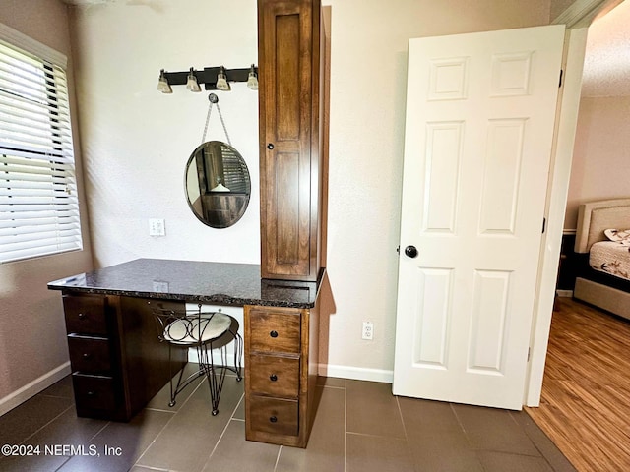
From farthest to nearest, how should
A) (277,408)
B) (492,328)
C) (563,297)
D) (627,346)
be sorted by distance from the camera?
(563,297)
(627,346)
(492,328)
(277,408)

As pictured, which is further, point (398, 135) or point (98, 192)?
point (98, 192)

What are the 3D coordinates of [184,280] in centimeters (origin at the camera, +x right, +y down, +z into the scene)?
(-75, 26, 157)

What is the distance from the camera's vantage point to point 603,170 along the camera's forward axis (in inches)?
144

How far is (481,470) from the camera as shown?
1.30m

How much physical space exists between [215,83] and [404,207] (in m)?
1.46

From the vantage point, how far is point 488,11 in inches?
62.3

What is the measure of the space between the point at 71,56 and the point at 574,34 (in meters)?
3.11

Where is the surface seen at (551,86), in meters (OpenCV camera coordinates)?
(1.23, -0.78, 1.42)

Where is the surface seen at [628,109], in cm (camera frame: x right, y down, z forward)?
(404, -163, 354)

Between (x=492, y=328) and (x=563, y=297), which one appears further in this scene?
(x=563, y=297)

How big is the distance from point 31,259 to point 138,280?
0.81 metres

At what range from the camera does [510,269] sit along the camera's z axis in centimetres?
158

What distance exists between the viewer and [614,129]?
3.58m

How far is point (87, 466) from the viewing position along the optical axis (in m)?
1.28

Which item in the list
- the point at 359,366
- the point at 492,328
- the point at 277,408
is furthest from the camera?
the point at 359,366

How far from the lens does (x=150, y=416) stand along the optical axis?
1.58 metres

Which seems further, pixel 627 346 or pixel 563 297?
pixel 563 297

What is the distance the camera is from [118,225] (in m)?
2.06

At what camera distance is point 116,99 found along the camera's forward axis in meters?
1.94

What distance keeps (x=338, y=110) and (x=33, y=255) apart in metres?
2.14

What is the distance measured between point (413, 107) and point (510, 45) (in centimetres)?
55

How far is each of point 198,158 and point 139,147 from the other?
1.52 ft
